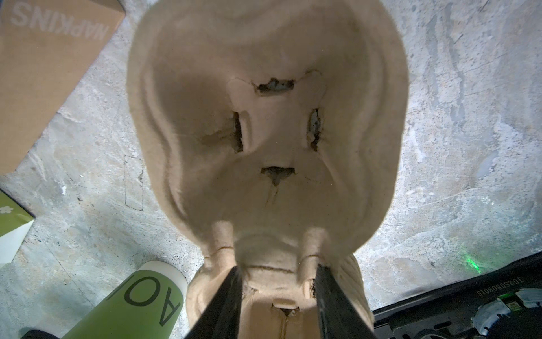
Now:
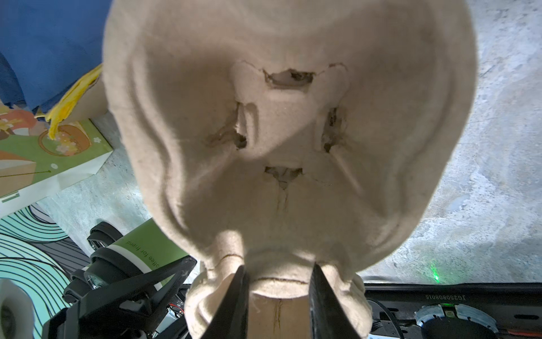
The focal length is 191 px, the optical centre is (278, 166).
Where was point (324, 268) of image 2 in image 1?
moved
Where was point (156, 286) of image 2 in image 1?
out of view
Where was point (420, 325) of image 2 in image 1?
[484, 333]
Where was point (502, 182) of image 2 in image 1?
[528, 126]
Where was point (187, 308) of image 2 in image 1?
moved
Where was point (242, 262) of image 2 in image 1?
moved
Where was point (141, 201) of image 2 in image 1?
[86, 282]
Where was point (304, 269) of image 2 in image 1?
moved
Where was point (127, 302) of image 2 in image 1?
out of view
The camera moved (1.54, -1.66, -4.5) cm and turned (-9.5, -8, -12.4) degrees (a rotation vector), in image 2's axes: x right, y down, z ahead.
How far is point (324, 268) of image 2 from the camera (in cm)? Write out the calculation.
Same point in image 1: it moved, so can't triangulate
Depth ≈ 8.2 cm
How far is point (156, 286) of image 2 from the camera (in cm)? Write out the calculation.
Same point in image 1: out of view, so can't triangulate
Depth ≈ 17.8 cm
